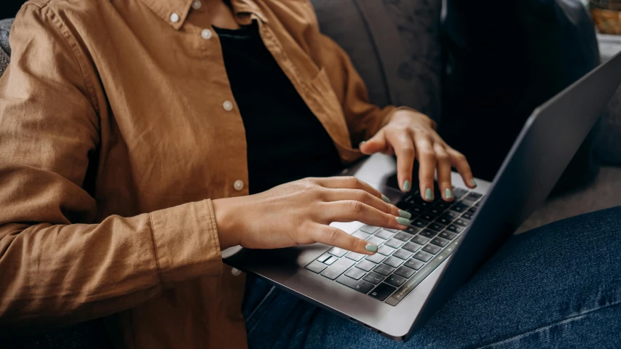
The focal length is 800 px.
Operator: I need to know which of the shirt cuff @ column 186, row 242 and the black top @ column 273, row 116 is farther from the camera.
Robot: black top
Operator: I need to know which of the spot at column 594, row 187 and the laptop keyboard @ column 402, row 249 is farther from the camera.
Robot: spot at column 594, row 187
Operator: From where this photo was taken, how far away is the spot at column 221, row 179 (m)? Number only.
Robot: 0.849
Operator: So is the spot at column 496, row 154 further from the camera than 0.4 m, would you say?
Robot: Yes.
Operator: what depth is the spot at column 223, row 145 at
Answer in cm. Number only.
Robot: 84.9
